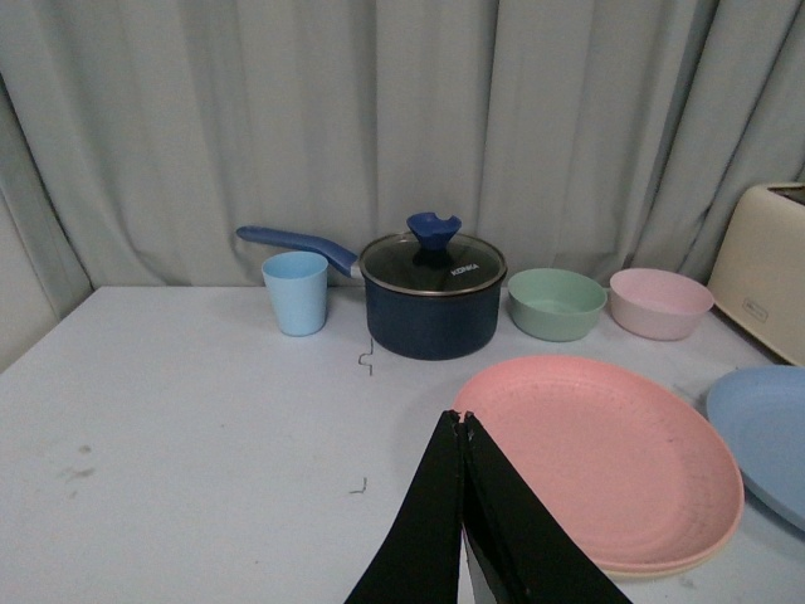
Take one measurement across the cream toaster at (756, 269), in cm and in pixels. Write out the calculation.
Real size ≈ 18.3 cm
Edges: (756, 186), (756, 337)
Size in the image = 337 - 186 = 151 px
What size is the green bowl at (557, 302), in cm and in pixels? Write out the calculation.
Real size ≈ 11.2 cm
Edges: (511, 305), (604, 305)
Size in the image = 604 - 511 = 93 px
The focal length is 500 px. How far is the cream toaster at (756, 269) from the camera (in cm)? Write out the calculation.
Distance from the camera = focal length · real size / size in the image = 500 · 18.3 / 151 = 60.6 cm
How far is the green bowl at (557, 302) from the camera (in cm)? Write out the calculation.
Distance from the camera = focal length · real size / size in the image = 500 · 11.2 / 93 = 60.2 cm
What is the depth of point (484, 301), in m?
0.54
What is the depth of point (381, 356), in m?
0.57
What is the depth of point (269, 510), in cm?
39.6
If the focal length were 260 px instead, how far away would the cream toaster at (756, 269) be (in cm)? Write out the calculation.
Distance from the camera = focal length · real size / size in the image = 260 · 18.3 / 151 = 31.5 cm
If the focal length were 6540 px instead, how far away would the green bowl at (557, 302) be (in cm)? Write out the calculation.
Distance from the camera = focal length · real size / size in the image = 6540 · 11.2 / 93 = 787.6 cm
